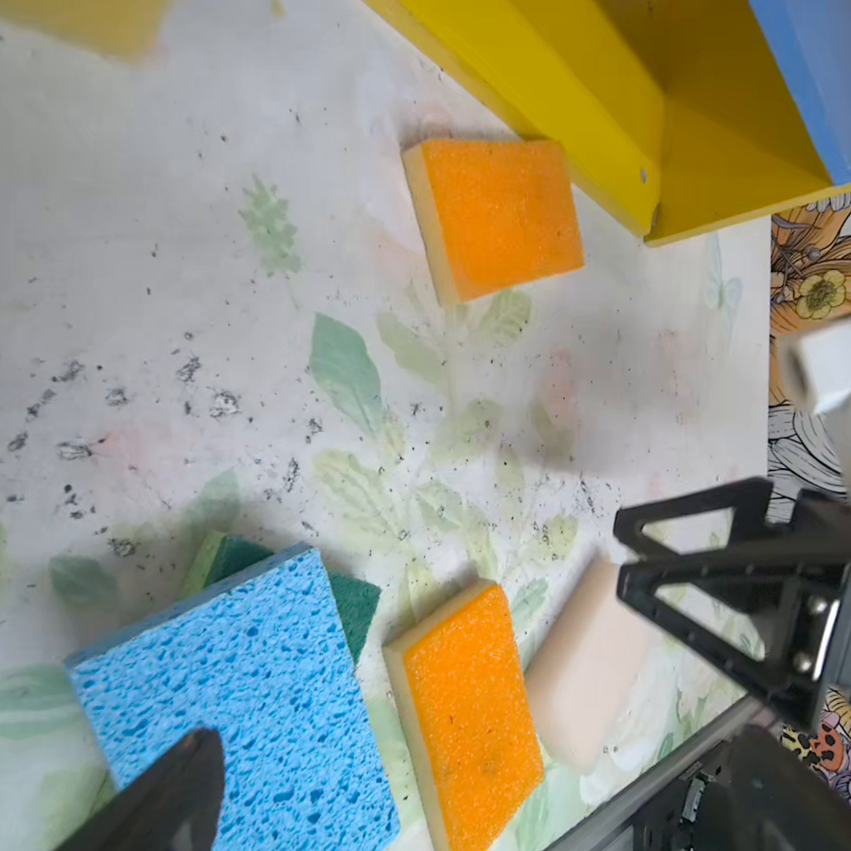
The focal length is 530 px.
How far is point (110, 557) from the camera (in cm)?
17.3
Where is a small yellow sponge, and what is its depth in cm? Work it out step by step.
Pixel: (453, 663)
Opposite edges: (440, 607), (496, 838)
Size in pixels = √((496 − 440)² + (838 − 607)²) = 238 px
Real size ≈ 11.9 cm
Depth = focal length × real size / size in pixels = 530 × 11.9 / 238 = 26.5 cm
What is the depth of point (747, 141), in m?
0.385
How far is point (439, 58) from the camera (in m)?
0.271
